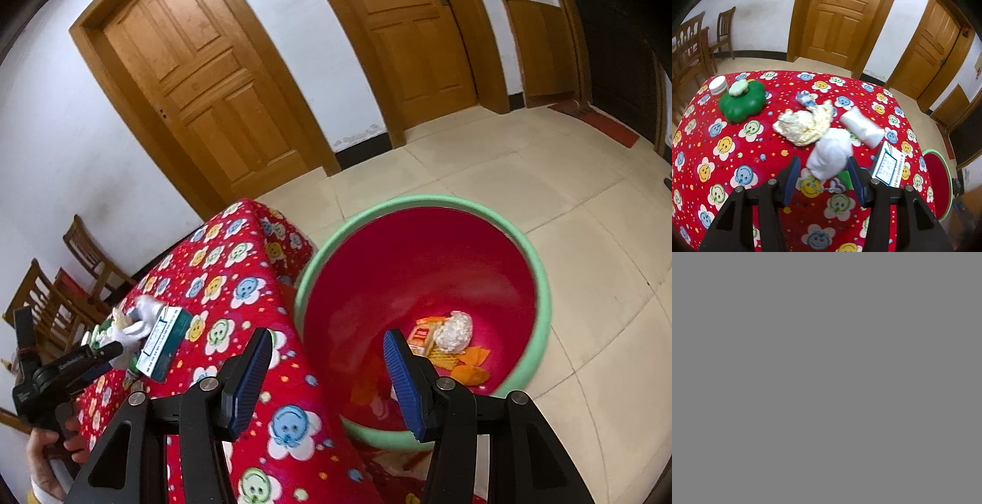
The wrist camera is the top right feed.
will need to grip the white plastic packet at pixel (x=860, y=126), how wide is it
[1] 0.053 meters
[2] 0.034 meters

[2]

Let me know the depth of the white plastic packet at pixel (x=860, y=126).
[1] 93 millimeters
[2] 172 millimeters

[2]

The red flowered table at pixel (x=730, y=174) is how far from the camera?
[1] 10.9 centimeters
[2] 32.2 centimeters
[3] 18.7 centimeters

[1]

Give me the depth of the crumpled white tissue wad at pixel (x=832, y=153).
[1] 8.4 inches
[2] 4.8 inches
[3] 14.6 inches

[2]

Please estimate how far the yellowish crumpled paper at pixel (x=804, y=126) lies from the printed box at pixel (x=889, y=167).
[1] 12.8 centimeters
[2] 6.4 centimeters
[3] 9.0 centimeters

[1]

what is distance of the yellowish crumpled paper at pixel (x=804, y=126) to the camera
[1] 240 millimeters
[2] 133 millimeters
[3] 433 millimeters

[2]

